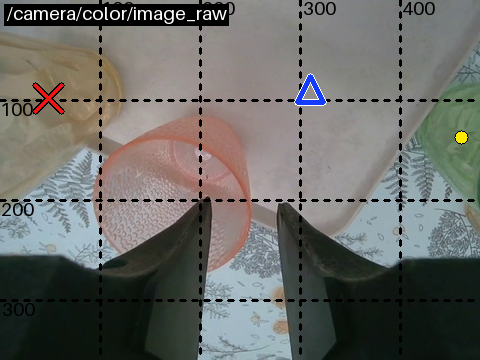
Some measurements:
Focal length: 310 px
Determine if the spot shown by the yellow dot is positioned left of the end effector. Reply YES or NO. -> NO
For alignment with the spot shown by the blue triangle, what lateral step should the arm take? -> 4.5 centimetres to the right
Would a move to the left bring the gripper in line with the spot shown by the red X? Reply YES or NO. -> YES
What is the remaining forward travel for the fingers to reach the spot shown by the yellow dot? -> 4.2 centimetres
